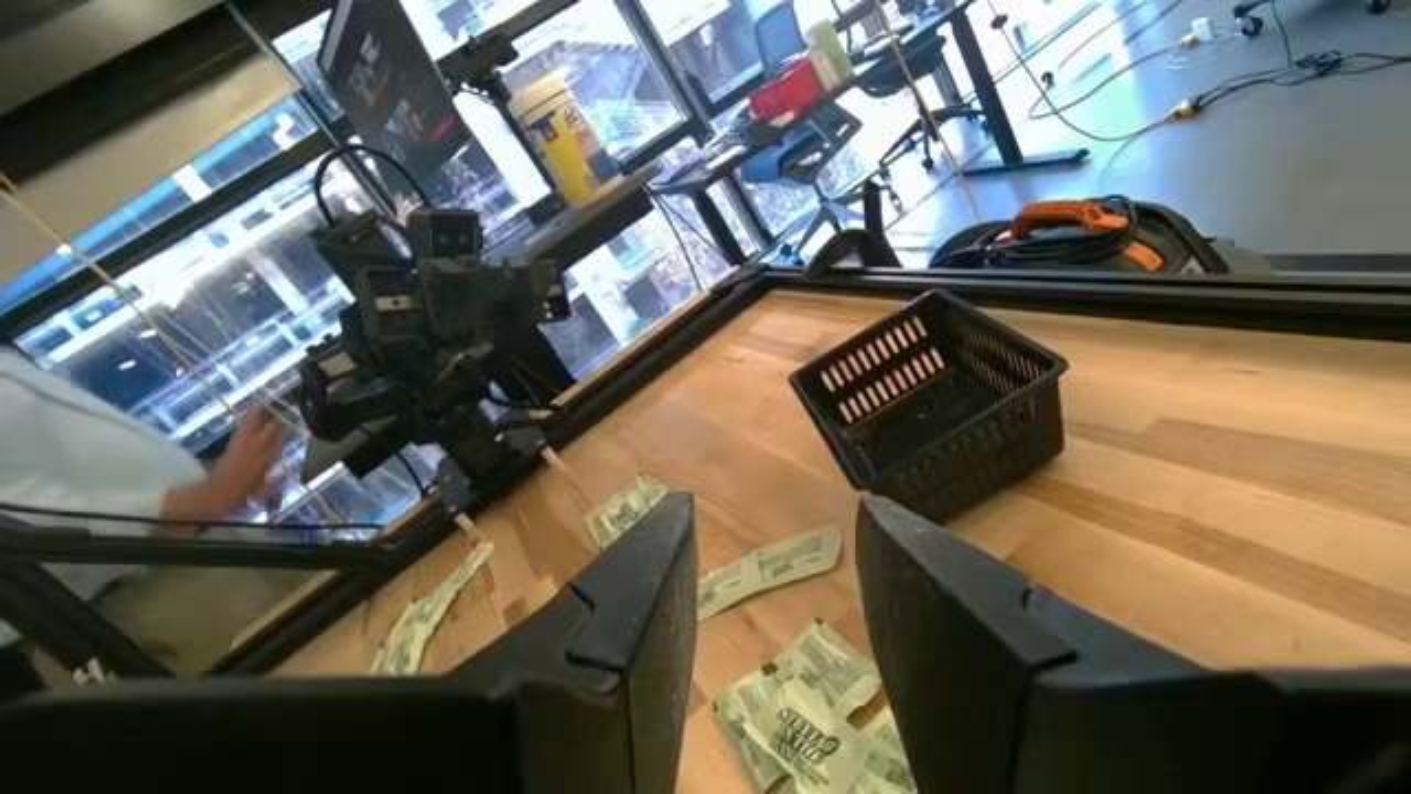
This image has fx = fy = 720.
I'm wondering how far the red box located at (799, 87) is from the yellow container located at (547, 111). 133.1 cm
